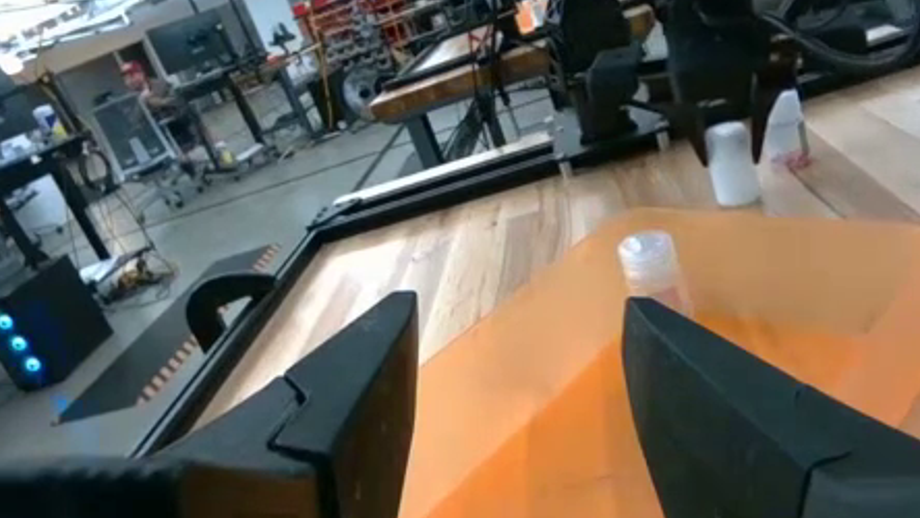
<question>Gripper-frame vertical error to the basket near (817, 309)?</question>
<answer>You'd move 4.7 inches down.</answer>
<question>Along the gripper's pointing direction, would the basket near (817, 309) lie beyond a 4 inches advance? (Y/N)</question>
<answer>Y</answer>
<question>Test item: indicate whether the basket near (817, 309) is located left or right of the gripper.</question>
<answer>Right for the basket near (817, 309).</answer>
